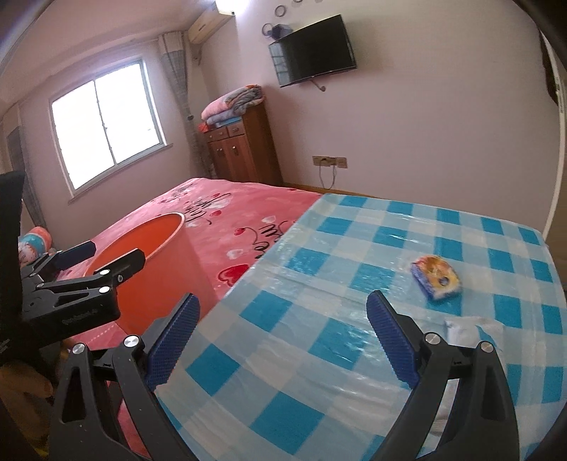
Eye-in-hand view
- Which lies at the greater depth: pixel <439, 175> or pixel <240, 243>? Tell me briefly.
- Farther: pixel <439, 175>
- Which lies at the greater depth: pixel <440, 292> or pixel <170, 96>? Tell me briefly.
- Farther: pixel <170, 96>
- Which lies at the greater depth: pixel <226, 283> or pixel <220, 162>? Tell me briefly.
- Farther: pixel <220, 162>
- distance camera pixel <224, 236>
Tell me briefly.
- I'd say 73.1 centimeters.
- dist pixel <440, 292> to pixel <224, 236>? Tell me briefly.
- Roughly 65.6 centimeters in a straight line.
